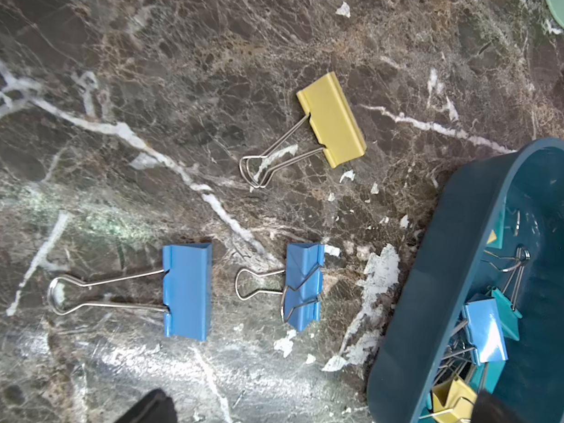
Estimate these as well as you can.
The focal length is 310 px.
**Question:** Scanning the photo from right to left, which object comes up first: the yellow binder clip at (321, 99) or the blue binder clip at (187, 268)?
**Answer:** The yellow binder clip.

**Question:** Would pushing the yellow binder clip at (321, 99) to the right, as seen from the camera, move it toward the blue binder clip at (187, 268)?
**Answer:** No.

**Question:** Reading the image line by line, starting at the top like a page of text, which of the yellow binder clip at (321, 99) or the blue binder clip at (187, 268) comes later?
**Answer:** The blue binder clip.

